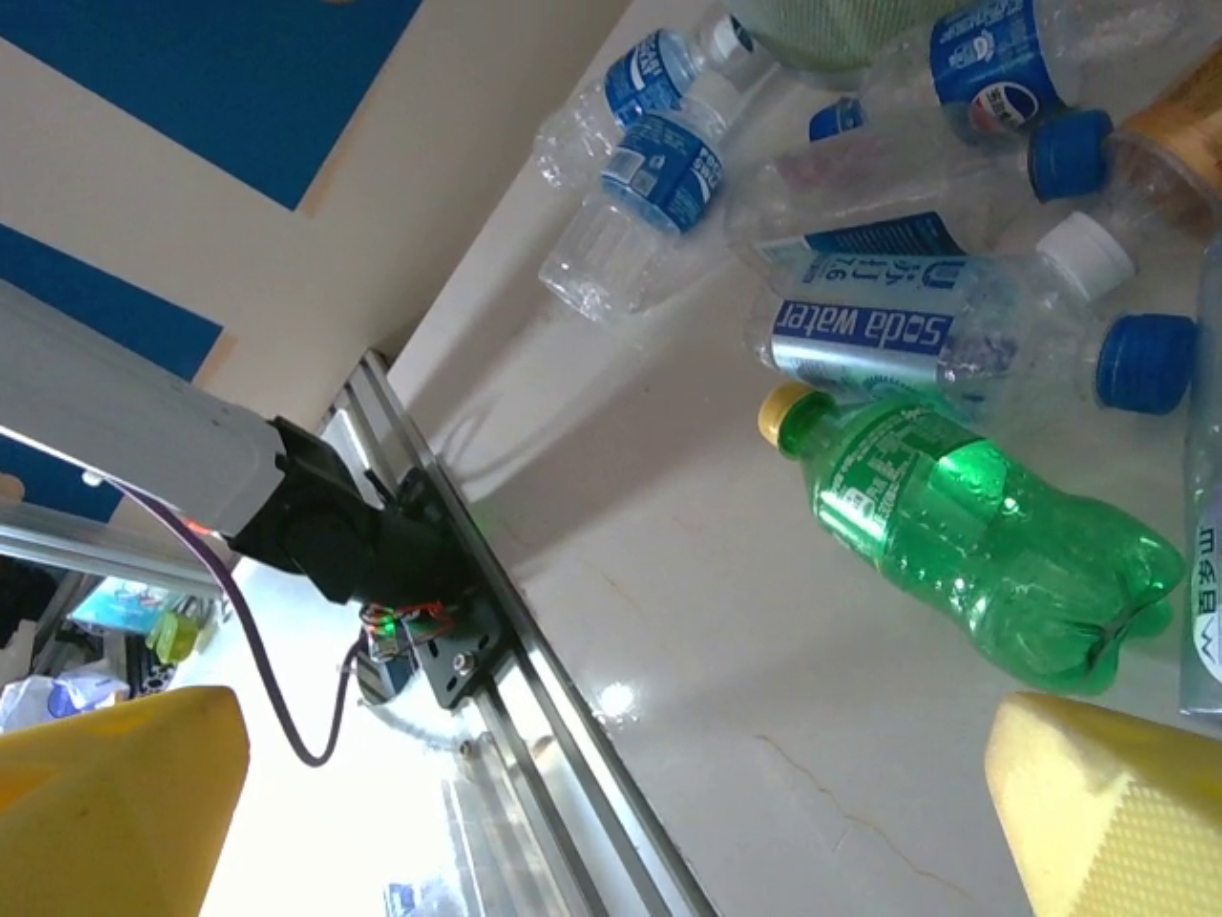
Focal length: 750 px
Compute the real length of the green bottle at 1051,574.
Answer: ~155 millimeters
gripper aperture needed for the green bottle at 1051,574?
Answer: ~57 millimeters
longest dimension the white cap at 1079,247
Answer: ~29 millimeters
Which of the yellow cap at 791,392 and the green bottle at 1051,574 is at the greater distance from the camera?
Answer: the yellow cap
